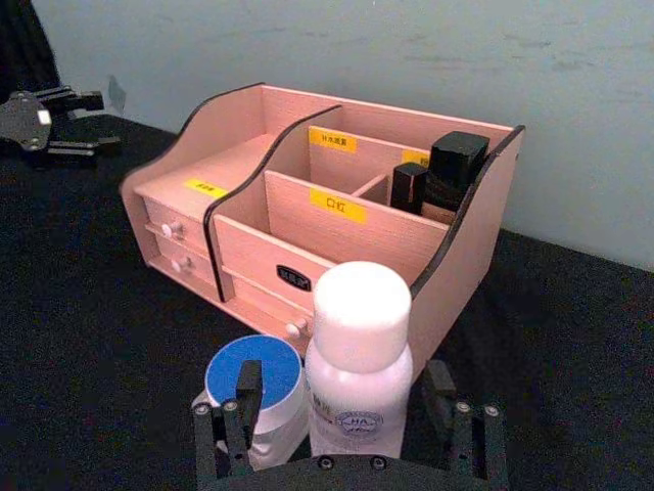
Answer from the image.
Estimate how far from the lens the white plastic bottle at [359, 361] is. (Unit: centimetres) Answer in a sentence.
From where the picture was taken, the white plastic bottle at [359, 361] is about 13.9 cm away.

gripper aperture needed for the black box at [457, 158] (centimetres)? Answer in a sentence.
A grasp on the black box at [457, 158] requires a jaw opening of about 3.3 cm.

